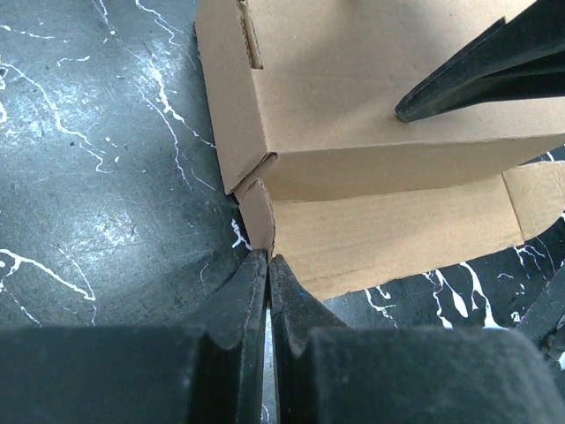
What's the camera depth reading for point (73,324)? Point (73,324) sits about 0.135 meters away.
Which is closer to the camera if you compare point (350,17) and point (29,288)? Pretty sure it's point (29,288).
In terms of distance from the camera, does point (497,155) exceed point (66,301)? yes
